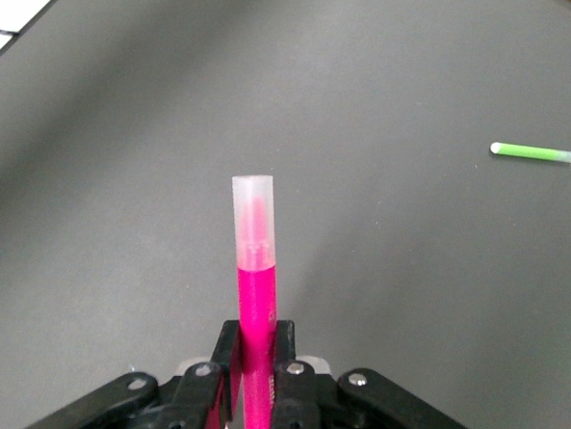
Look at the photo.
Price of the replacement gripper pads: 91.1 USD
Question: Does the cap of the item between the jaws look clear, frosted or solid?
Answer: Frosted and translucent

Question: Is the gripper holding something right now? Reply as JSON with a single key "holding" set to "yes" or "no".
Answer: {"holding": "yes"}

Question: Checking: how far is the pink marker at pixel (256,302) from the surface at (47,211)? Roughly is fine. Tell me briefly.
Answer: ~408 mm

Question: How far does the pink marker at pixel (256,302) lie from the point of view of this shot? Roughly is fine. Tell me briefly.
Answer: Estimated at 145 mm.

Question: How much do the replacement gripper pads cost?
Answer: The replacement gripper pads cost 91.1 USD.

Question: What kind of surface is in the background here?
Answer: A plain grey, flat surface

